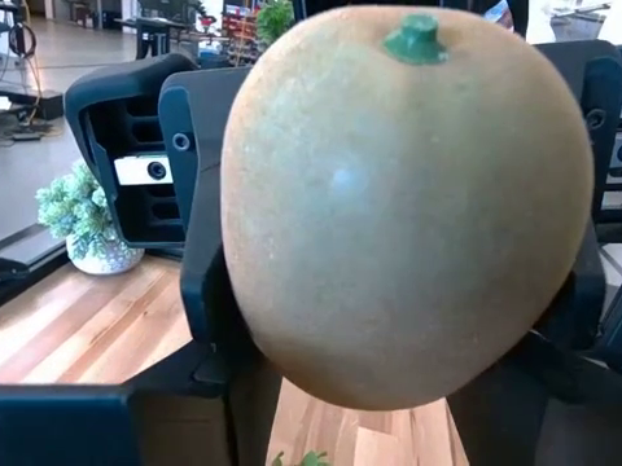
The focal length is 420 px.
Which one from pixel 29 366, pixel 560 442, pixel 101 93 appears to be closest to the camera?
pixel 560 442

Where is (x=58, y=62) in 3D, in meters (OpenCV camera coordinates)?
(-2.492, -1.685, 4.157)

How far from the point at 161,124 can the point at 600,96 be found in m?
0.122

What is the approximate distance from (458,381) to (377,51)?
0.179 ft

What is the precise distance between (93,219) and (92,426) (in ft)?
1.660

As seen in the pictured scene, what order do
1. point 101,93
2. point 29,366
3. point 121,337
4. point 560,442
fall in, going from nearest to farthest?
1. point 560,442
2. point 101,93
3. point 29,366
4. point 121,337

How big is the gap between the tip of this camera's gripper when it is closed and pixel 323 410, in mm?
341

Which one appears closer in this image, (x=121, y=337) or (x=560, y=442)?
(x=560, y=442)

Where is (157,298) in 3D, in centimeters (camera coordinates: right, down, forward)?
(-19.4, 8.3, 53.1)

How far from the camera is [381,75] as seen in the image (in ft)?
0.190

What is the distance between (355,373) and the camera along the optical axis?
0.069 meters

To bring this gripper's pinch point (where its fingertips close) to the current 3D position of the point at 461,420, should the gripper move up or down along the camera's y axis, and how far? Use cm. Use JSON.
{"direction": "down", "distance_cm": 1.9}

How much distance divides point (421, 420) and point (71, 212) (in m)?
0.447

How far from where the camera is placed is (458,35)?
0.061m

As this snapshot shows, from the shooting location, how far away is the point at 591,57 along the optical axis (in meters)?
0.107

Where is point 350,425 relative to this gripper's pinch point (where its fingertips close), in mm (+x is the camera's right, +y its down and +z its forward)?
(26, 166, 292)

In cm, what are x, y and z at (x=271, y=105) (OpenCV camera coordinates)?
(-0.6, -1.9, 6.1)

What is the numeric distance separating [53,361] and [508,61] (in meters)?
0.477

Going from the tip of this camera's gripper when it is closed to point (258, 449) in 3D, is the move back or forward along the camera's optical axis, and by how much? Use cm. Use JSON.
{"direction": "back", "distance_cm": 2.8}

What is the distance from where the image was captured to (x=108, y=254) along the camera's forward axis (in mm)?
512

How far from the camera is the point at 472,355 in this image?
0.219 feet

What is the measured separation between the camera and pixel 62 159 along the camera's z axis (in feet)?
11.059

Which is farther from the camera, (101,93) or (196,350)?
(101,93)

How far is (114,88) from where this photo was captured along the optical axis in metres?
0.131

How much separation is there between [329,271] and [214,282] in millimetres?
23

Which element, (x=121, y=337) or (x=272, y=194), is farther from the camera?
(x=121, y=337)

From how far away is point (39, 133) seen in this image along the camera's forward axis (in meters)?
3.615
